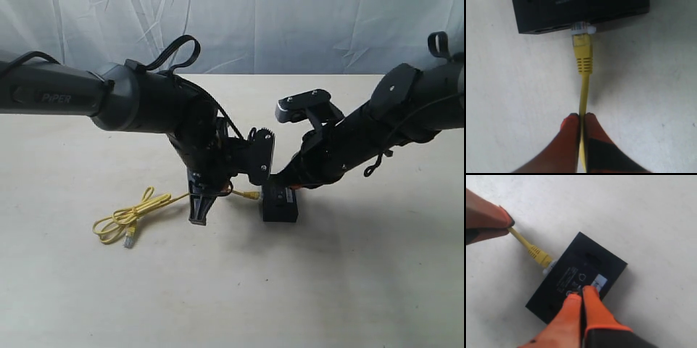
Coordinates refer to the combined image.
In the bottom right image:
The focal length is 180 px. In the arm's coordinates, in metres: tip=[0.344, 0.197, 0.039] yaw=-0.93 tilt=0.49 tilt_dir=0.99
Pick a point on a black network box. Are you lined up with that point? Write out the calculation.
Black network box: pixel (588, 260)
Going straight down, the gripper lands at: (591, 295)
Offset right in the picture: about 0.000 m
Offset up in the picture: about 0.031 m
Picture right, in the arm's axes = (cos(yaw), sin(yaw)) = (cos(-0.93), sin(-0.93)) = (0.598, -0.802)
Picture up, in the arm's axes = (-sin(yaw), cos(yaw)) = (0.802, 0.598)
Move = offset right * picture right + offset up * picture up = 0.000 * (0.598, -0.802) + 0.031 * (0.802, 0.598) = (0.025, 0.019) m
Target = tip + move = (0.344, 0.197) + (0.025, 0.019) = (0.369, 0.216) m
Length of the move = sqrt(0.025^2 + 0.019^2) = 0.031 m
Lined up (within 0.02 m)? 0.031 >= 0.02, so no
